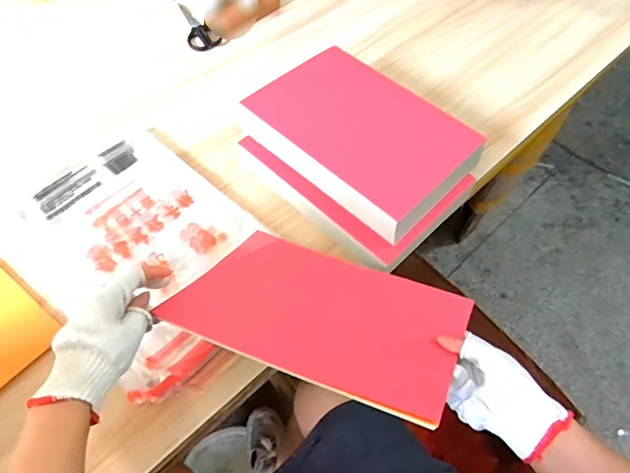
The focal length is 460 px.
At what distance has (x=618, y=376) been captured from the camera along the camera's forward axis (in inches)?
54.78

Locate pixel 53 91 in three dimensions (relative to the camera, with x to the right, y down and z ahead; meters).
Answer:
(-0.470, -0.260, 0.822)

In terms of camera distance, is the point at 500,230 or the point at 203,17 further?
the point at 500,230

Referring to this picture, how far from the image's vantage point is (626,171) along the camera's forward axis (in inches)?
79.33

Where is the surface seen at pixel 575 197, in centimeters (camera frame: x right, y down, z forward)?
(100.2, -15.0, 175.8)

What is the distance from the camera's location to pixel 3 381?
52.9 cm

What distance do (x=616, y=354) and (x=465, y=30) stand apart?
1.139m

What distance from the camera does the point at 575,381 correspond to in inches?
53.91

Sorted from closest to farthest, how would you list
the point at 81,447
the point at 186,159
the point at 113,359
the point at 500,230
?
the point at 81,447 → the point at 113,359 → the point at 186,159 → the point at 500,230

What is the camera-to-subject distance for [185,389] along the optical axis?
0.526 meters

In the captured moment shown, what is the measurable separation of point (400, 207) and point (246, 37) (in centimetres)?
47.6

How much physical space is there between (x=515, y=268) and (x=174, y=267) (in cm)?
135.0

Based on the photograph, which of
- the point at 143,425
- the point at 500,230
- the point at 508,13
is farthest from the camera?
the point at 500,230

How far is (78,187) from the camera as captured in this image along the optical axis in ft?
2.161

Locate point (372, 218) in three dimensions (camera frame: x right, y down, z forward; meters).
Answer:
(0.075, -0.023, 0.593)

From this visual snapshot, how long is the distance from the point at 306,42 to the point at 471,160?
471mm

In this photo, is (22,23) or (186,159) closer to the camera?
(186,159)

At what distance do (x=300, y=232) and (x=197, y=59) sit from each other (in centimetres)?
42.4

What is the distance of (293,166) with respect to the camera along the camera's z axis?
652 millimetres

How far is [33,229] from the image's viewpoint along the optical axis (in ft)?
2.034

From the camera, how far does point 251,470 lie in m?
0.966

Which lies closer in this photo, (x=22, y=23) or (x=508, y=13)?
(x=22, y=23)

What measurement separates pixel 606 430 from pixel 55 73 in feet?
5.351
